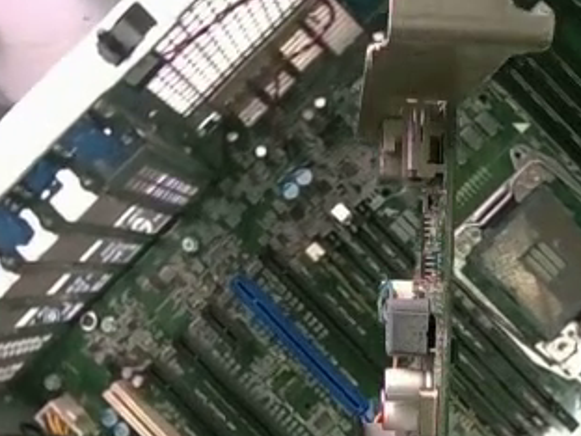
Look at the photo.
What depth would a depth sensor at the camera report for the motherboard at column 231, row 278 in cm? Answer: Approximately 37.2 cm
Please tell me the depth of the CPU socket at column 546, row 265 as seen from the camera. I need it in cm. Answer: Approximately 35.1 cm
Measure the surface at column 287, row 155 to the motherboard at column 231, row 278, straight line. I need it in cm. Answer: Approximately 6.7 cm
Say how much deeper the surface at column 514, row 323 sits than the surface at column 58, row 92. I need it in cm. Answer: Approximately 12.0 cm
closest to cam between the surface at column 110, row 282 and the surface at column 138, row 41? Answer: The surface at column 138, row 41
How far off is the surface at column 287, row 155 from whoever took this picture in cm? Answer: Approximately 37.2 cm
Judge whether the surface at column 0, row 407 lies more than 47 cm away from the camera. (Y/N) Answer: N
